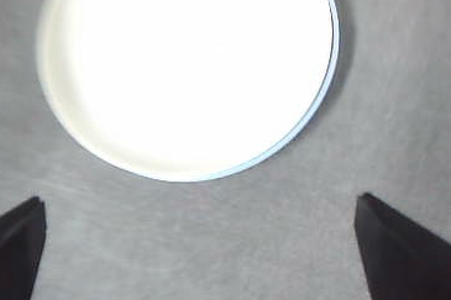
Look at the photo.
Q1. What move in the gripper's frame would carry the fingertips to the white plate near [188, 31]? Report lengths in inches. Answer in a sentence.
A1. The fingertips will meet the white plate near [188, 31] after a gripper-frame move of 0.4 inches left, 1.7 inches down and 11.6 inches forward.

